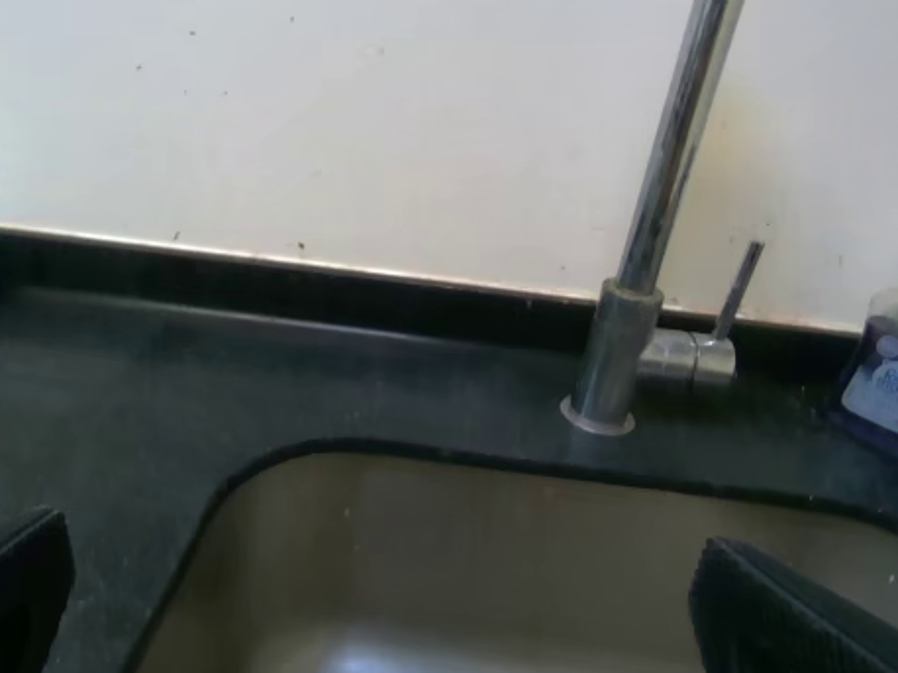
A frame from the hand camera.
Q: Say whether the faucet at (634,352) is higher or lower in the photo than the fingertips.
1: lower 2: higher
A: 2
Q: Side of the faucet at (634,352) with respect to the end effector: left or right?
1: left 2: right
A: 2
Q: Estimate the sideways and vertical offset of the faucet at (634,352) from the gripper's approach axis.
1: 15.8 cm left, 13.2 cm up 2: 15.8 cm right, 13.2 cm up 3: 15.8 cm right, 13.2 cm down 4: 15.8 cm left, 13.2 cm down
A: 3
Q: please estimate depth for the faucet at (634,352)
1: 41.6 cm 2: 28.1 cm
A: 1
